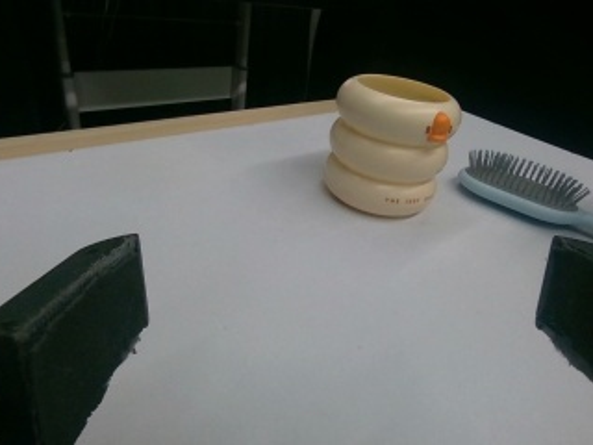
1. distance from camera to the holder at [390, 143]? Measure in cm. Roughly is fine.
Roughly 31 centimetres from the viewpoint.
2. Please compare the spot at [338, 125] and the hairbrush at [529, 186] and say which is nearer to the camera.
That's the spot at [338, 125].
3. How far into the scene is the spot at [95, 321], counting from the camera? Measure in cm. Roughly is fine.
It's 7 centimetres away.
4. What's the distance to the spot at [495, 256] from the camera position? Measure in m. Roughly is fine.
It's 0.32 metres away.
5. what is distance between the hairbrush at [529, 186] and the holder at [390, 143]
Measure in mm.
About 189 millimetres.
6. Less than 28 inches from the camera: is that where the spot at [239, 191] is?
Yes
